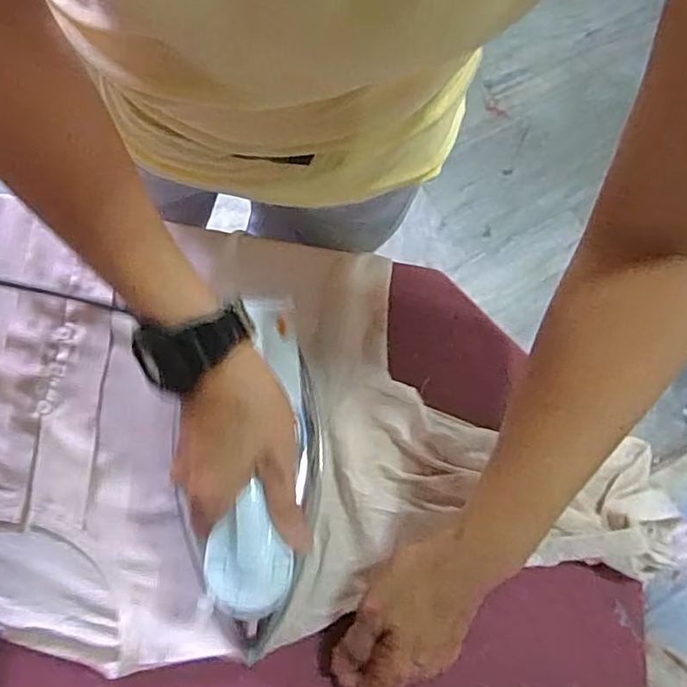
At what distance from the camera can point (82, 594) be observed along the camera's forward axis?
413mm

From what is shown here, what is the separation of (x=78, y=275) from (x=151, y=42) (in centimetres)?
24.9

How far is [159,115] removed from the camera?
0.381m

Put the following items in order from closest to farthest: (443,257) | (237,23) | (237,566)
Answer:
1. (237,23)
2. (237,566)
3. (443,257)

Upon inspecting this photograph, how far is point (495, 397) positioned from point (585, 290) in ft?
0.572

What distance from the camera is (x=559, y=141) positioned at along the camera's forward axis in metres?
1.567

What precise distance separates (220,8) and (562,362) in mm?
255

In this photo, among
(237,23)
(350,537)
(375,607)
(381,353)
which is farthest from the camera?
(381,353)

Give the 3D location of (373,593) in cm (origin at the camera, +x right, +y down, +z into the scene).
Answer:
(1.6, 15.7, 38.1)

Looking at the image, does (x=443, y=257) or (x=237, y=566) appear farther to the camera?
(x=443, y=257)

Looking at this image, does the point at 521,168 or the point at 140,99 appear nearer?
the point at 140,99

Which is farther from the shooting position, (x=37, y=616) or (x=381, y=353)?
(x=381, y=353)

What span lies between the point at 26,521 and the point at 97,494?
55 millimetres

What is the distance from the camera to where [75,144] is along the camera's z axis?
0.938 ft

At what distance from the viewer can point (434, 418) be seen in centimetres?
49.2

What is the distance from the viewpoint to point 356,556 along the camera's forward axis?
0.448 meters

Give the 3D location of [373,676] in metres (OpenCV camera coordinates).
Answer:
(0.017, 0.216, 0.393)

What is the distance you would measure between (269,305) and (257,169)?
0.112 metres

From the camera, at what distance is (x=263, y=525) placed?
34.1cm

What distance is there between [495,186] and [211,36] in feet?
4.410

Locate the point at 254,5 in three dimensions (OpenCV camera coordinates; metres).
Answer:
(-0.039, -0.145, 0.248)

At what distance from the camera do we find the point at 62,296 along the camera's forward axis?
477mm

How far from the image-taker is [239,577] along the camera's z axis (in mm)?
337
